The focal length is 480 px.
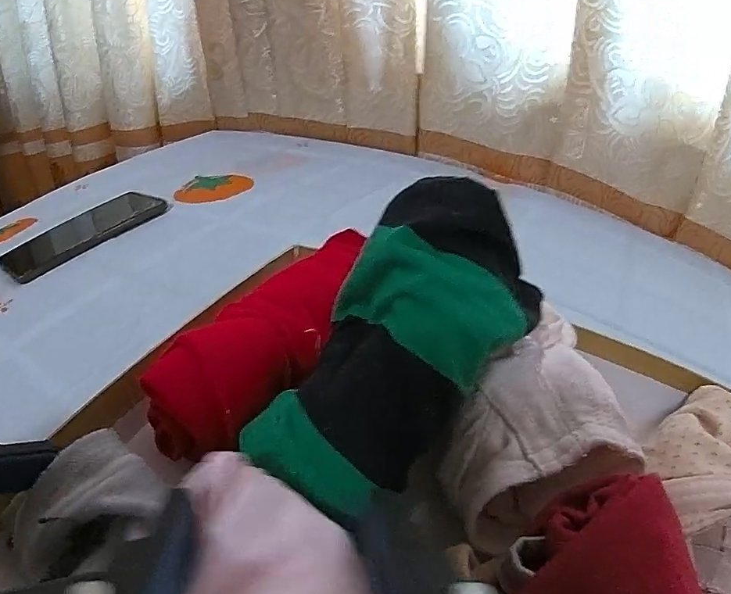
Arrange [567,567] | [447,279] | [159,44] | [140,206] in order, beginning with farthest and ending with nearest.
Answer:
[159,44], [140,206], [447,279], [567,567]

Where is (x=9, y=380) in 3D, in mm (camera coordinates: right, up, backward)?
(-198, -41, -215)

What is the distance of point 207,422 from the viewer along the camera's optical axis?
15.1 centimetres

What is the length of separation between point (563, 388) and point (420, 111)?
43.9 cm

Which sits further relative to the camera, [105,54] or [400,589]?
[105,54]

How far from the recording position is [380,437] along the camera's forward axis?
130 mm

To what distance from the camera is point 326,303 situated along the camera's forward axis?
19.4cm

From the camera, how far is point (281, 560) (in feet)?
0.28

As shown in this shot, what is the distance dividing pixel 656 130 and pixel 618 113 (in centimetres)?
4.1

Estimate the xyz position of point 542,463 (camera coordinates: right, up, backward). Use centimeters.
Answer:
(5.5, -4.7, -13.2)

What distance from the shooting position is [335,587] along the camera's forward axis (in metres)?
0.08

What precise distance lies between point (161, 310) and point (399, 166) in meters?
0.34

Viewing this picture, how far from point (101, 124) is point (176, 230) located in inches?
18.92

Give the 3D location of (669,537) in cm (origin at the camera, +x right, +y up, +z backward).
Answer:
(8.0, -5.4, -9.3)

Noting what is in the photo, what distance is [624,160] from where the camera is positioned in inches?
17.03

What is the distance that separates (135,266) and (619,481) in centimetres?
32.5

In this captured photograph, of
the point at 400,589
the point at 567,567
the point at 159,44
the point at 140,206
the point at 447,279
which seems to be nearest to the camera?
the point at 400,589

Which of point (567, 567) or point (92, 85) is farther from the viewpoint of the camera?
point (92, 85)

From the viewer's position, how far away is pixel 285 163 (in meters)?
0.52

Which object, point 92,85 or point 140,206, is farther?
point 92,85

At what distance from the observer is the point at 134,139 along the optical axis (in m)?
0.67

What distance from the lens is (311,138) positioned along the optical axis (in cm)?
60.9

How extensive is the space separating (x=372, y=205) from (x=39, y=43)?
2.344 feet
